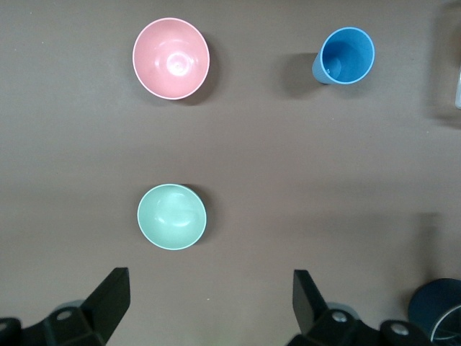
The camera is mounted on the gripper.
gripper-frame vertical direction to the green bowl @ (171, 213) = down
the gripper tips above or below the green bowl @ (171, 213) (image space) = below
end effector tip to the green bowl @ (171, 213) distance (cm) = 44.2
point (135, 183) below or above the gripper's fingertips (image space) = above
